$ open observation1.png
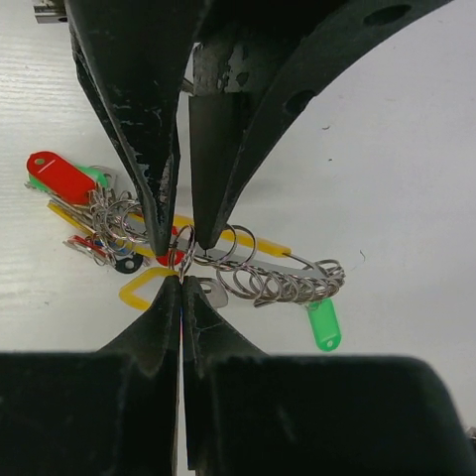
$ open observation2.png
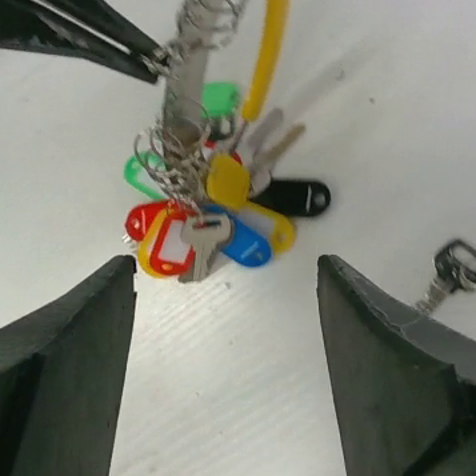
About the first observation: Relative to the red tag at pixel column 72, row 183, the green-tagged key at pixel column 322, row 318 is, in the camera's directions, 17.6 cm to the right, 9.5 cm down and 7.1 cm forward.
